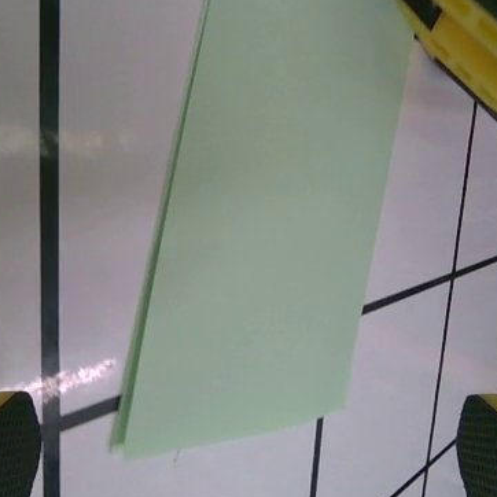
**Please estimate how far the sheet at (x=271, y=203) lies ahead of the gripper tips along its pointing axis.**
Approx. 7.0 centimetres.

